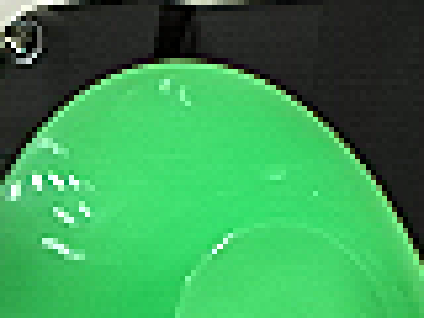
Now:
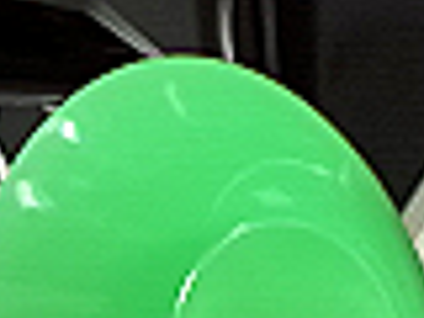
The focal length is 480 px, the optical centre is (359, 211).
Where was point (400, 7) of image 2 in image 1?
hidden
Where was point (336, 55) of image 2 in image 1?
hidden
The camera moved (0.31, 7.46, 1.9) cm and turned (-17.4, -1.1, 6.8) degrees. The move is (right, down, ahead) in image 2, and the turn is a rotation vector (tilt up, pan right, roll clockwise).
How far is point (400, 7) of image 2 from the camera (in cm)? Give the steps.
In image 1: hidden, so can't triangulate
Depth ≈ 37.2 cm
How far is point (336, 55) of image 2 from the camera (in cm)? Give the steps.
In image 1: hidden, so can't triangulate
Depth ≈ 38.6 cm
